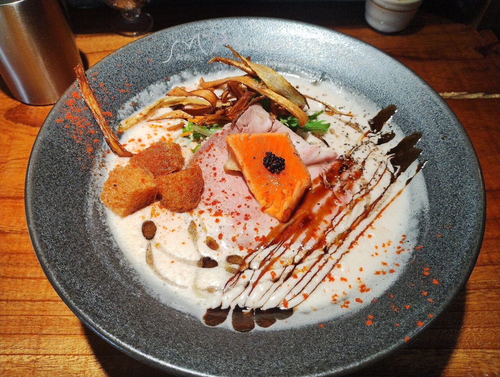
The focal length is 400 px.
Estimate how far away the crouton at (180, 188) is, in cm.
22.7
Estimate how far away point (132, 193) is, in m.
0.21
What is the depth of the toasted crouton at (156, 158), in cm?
23.4
